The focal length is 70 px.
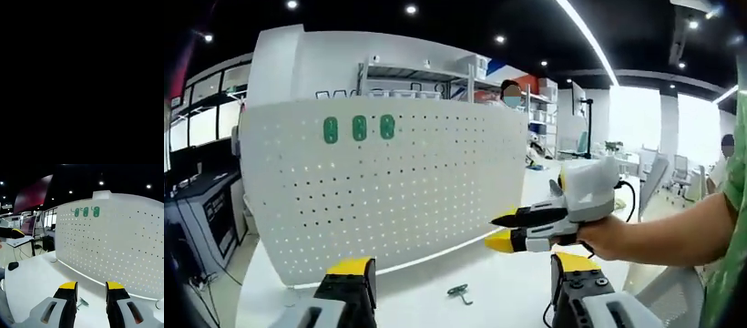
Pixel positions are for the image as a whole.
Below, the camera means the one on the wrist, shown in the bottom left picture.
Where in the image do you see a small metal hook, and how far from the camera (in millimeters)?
(81, 302), 204 millimeters

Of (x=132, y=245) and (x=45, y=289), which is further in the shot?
(x=45, y=289)

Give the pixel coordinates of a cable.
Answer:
(156, 304)

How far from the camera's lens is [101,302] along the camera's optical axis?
7.82 inches

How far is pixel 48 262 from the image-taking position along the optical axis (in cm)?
45.3

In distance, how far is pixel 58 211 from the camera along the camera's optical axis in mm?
416

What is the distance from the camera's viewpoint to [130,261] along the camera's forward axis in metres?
0.207

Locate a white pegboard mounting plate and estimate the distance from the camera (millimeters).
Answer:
[128,249], 206 millimeters

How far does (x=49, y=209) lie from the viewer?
5.649 metres

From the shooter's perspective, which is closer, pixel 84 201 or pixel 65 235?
pixel 84 201

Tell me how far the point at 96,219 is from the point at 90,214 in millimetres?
36

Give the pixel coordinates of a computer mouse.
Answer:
(13, 265)

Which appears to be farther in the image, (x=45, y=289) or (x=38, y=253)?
(x=38, y=253)

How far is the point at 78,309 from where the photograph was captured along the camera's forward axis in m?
0.171

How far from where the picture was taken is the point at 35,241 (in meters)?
3.668

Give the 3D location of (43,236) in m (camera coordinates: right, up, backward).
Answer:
(-1.422, 0.340, -2.407)

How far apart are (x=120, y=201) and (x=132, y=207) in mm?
51

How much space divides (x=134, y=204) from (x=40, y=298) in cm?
47.6

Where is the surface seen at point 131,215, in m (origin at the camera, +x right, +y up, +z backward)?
(0.156, 0.102, -0.179)

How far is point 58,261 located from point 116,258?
391 millimetres

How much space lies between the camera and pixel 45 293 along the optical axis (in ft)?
0.721
